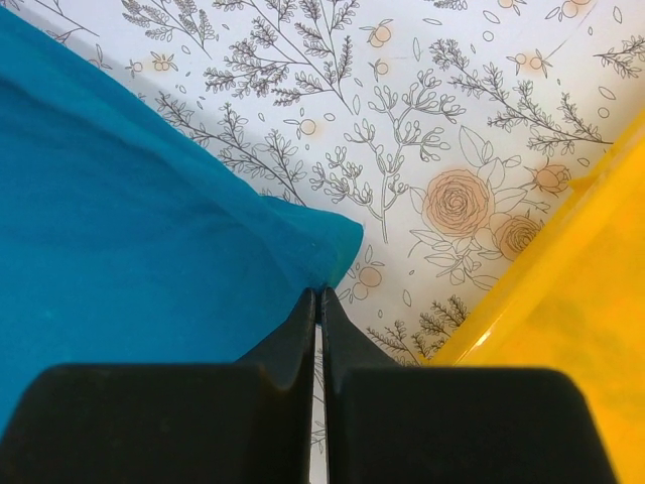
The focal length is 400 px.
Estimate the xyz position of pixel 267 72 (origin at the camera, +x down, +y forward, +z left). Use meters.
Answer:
(-0.102, 0.231, 0.032)

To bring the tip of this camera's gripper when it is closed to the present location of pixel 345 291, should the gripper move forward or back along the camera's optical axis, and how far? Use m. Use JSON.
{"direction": "forward", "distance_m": 0.078}

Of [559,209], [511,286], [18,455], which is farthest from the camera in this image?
[559,209]

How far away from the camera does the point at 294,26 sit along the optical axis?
9.08 inches

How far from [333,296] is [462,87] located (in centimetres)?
16.3

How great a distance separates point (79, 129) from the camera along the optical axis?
0.227 meters

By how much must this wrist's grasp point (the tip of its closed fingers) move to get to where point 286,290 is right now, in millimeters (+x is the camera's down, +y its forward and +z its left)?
(6, 77, 19)

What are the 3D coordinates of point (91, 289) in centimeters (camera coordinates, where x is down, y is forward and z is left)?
(2.5, 22.9, 13.5)

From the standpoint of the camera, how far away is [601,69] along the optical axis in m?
0.225

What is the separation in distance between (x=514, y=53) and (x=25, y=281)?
0.315 meters

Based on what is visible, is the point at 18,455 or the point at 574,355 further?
the point at 574,355

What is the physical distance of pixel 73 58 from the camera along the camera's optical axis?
0.223 m

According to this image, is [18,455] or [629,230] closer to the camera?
[18,455]

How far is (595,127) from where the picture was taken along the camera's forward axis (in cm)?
22.4

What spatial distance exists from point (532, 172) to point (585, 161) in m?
0.031

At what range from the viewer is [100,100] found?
0.733 ft

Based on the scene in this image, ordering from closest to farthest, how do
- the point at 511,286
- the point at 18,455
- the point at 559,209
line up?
the point at 18,455 → the point at 511,286 → the point at 559,209

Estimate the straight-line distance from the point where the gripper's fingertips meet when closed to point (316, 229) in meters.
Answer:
0.064

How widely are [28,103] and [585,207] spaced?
29.5 centimetres

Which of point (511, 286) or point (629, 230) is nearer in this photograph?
point (511, 286)

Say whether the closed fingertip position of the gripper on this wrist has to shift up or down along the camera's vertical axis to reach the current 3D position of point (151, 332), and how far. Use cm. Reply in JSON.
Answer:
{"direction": "down", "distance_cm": 3.1}

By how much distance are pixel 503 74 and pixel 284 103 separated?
12.7 cm

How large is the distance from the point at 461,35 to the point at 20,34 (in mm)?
252

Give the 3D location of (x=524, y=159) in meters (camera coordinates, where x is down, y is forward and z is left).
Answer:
(-0.050, 0.225, -0.116)

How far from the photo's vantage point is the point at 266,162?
230 mm

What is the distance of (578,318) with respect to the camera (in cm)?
22.1

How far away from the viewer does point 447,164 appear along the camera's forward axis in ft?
0.744
